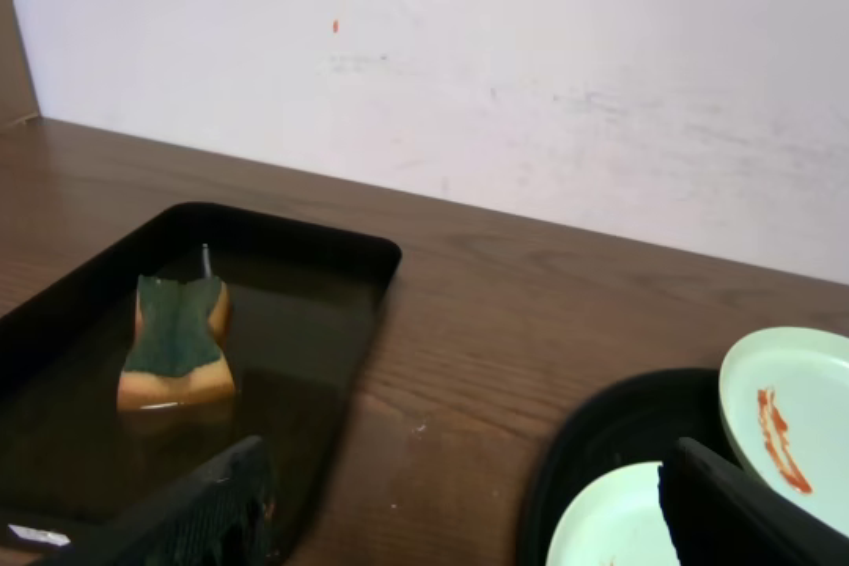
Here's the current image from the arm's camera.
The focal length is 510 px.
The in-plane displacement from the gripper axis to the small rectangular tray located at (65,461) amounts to 7.9 in to the left and 4.6 in down.
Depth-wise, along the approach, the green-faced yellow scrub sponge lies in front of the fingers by 6.3 in.
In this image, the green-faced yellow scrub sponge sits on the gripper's left.
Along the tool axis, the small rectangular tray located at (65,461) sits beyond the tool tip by 4.5 in.
